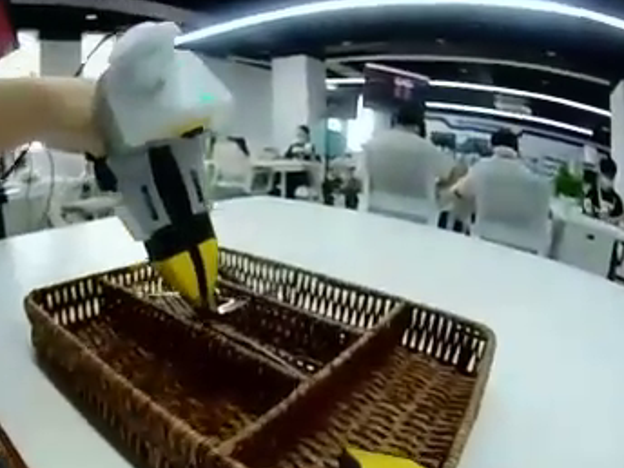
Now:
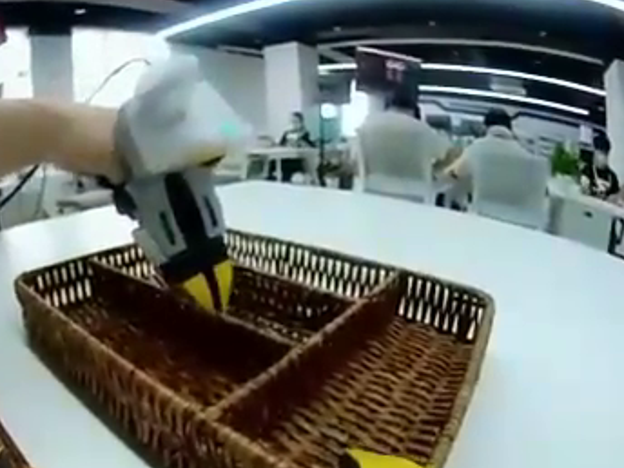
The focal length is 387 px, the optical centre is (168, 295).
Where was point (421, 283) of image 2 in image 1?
[425, 315]
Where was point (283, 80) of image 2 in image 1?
[291, 93]
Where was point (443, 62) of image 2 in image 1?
[451, 79]
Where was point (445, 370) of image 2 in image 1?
[444, 403]
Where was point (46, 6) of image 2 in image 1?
[58, 10]
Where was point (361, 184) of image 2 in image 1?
[365, 202]
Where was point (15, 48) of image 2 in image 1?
[26, 51]
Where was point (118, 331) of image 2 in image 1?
[128, 353]
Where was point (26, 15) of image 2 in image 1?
[38, 19]
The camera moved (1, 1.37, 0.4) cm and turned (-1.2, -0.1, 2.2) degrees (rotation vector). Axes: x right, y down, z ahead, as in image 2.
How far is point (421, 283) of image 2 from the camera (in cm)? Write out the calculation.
In image 1: (425, 315)
Lens distortion: too large to triangulate
Estimated depth ≈ 28.1 cm
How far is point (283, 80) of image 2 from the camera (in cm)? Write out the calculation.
In image 1: (291, 93)
Lens distortion: too large to triangulate
Estimated depth ≈ 492.5 cm
